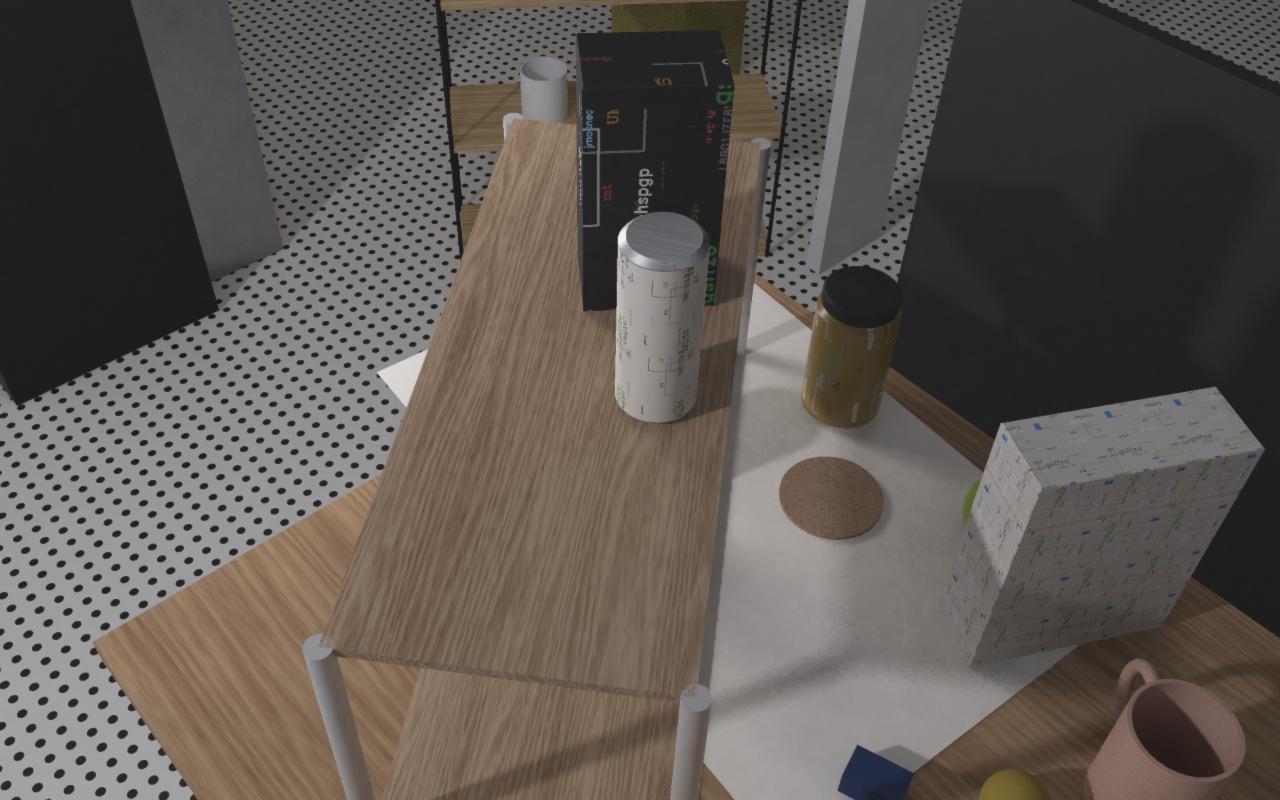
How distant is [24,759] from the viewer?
1.85m

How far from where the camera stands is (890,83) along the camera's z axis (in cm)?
243.5

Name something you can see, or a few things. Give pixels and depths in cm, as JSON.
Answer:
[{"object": "box", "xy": [1093, 522], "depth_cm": 84.4}, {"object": "jar", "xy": [851, 346], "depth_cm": 104.3}]

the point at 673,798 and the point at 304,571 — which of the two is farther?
the point at 304,571

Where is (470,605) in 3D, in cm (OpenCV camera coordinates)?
(-9.5, 11.5, 69.6)

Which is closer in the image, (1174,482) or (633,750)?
(1174,482)

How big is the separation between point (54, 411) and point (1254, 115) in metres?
2.07

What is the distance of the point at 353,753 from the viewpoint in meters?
0.75

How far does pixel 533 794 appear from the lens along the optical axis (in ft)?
2.83

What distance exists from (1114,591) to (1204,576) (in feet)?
1.96

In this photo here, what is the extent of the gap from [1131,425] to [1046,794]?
255 millimetres

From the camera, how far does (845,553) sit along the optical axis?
3.359 ft

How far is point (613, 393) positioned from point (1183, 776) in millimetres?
435

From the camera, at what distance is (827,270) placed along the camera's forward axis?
2691 millimetres

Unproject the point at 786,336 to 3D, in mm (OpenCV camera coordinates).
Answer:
(142, -61, 1205)

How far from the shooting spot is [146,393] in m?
2.38

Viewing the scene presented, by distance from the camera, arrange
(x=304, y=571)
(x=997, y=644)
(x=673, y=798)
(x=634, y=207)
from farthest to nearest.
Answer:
(x=304, y=571) > (x=997, y=644) > (x=634, y=207) > (x=673, y=798)

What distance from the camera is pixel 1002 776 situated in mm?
844
